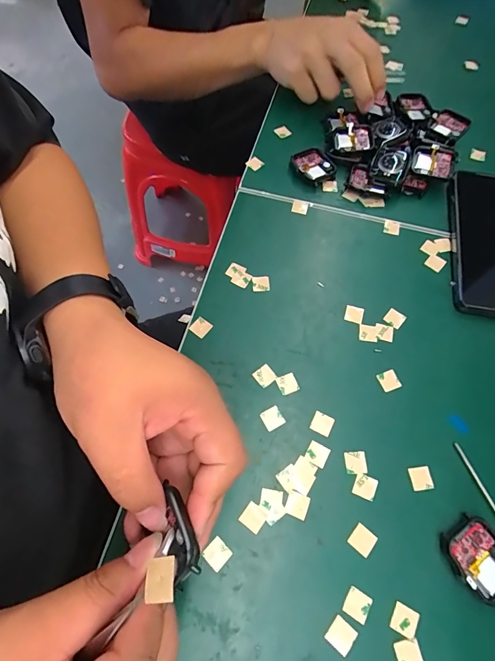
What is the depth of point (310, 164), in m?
0.393
